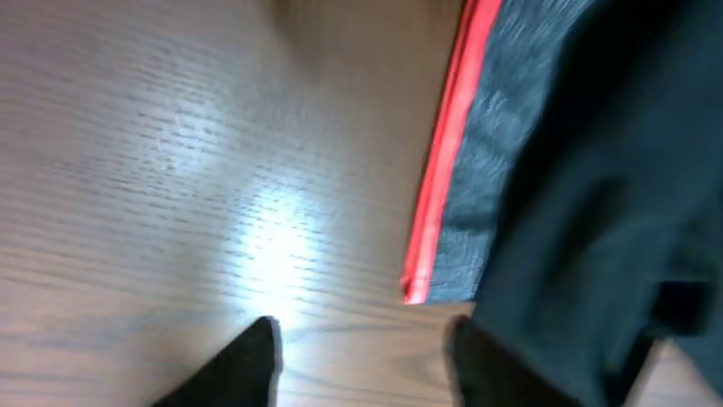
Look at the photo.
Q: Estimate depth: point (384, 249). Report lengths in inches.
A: I'd estimate 8.0 inches.
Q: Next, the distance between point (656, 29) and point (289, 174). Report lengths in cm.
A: That's roughly 17.1 centimeters.
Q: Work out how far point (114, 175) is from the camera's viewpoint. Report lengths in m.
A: The camera is 0.153 meters from point (114, 175).
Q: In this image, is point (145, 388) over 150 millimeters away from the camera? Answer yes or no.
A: yes
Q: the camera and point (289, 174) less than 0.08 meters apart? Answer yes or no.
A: no
